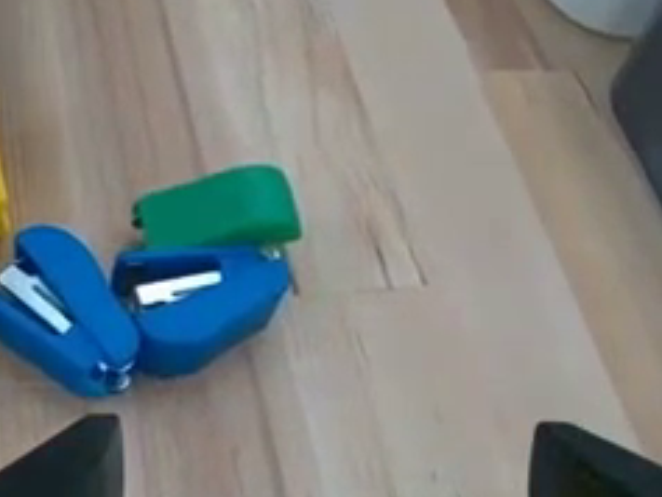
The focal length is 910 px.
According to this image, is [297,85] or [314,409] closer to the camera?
[314,409]

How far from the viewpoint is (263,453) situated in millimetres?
204

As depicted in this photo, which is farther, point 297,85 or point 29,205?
point 297,85

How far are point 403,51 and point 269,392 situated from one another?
0.433 feet

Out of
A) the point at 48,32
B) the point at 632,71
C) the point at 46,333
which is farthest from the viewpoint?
the point at 632,71

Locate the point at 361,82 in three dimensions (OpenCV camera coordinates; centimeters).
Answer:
(0.8, -5.0, 28.2)

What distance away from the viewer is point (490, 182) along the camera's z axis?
0.900 feet

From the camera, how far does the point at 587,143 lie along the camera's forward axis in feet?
0.975

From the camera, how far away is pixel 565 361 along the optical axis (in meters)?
0.246

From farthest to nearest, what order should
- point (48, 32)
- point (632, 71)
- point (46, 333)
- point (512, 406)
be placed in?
point (632, 71) → point (48, 32) → point (512, 406) → point (46, 333)

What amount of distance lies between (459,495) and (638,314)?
8.5cm

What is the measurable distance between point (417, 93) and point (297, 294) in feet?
0.289

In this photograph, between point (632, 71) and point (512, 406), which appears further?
point (632, 71)

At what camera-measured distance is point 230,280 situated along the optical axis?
208 mm

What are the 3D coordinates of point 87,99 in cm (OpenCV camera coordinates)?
(-6.7, -4.1, 24.5)

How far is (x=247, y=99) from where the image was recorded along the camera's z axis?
263mm

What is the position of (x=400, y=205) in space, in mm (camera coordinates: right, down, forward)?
(19, -12, 259)

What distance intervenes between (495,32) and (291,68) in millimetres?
79

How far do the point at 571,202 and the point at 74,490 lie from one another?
0.730 feet

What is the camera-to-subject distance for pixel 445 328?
0.240 meters

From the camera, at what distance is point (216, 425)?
20.4 centimetres

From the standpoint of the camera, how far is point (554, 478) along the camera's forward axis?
0.324 feet

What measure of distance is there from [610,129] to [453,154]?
0.061 meters
